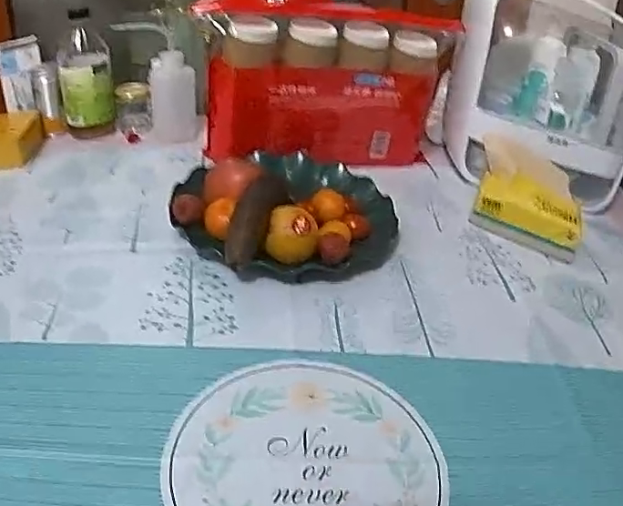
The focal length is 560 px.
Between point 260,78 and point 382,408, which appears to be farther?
point 260,78

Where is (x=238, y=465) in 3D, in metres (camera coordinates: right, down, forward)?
(-0.049, 0.146, 0.363)

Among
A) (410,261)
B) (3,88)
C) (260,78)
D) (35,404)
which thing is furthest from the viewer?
(3,88)

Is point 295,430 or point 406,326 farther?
point 406,326

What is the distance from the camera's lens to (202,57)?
0.845 metres

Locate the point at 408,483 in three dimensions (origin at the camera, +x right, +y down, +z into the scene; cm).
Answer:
(7.3, 15.9, 36.9)

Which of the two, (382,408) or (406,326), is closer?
(382,408)

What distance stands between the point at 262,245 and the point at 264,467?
0.233 metres

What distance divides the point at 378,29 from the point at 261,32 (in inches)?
5.73

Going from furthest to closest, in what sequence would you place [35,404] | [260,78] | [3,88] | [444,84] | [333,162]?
[444,84]
[3,88]
[333,162]
[260,78]
[35,404]

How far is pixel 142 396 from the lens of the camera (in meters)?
0.402

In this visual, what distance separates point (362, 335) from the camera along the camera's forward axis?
489 millimetres

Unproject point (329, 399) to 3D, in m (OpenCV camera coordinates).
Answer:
(0.015, 0.112, 0.424)

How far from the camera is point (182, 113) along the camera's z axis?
0.755 m

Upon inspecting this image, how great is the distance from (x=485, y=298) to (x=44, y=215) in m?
0.494

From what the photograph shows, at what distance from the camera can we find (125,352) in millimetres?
438

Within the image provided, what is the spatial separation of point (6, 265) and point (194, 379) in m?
0.259

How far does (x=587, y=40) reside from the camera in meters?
0.713

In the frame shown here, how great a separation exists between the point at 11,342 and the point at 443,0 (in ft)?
2.516

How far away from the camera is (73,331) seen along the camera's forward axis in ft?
1.476

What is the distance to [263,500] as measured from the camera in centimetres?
34.3

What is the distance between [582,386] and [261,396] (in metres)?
0.303

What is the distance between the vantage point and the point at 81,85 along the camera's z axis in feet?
2.353
